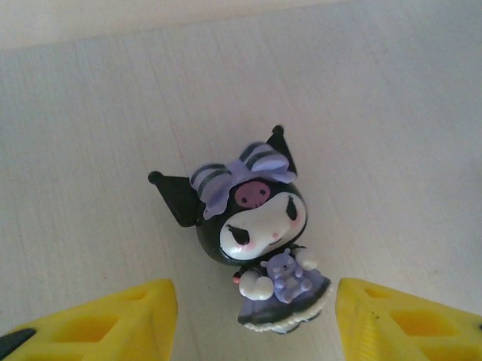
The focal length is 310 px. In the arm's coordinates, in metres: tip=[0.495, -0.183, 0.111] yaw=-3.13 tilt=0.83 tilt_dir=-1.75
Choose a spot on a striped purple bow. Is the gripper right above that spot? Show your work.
Striped purple bow: pixel (213, 181)
Where the gripper would land: (256, 295)
Gap right in the image ≈ -0.014 m
Gap up in the image ≈ 0.036 m
Image right, in the arm's axes = (cos(yaw), sin(yaw)) = (cos(-3.13), sin(-3.13)) = (-1.000, -0.012)
Image up, in the arm's axes = (-sin(yaw), cos(yaw)) = (0.012, -1.000)
Move = gap right × image right + gap up × image up = -0.014 × (-1.000, -0.012) + 0.036 × (0.012, -1.000) = (0.014, -0.036) m
New position = tip + move = (0.495, -0.183) + (0.014, -0.036) = (0.509, -0.219) m
Distance to move = √(0.014² + (-0.036)²) = 0.039 m
Lined up (within 0.02 m)? 0.039 ≥ 0.02, so no
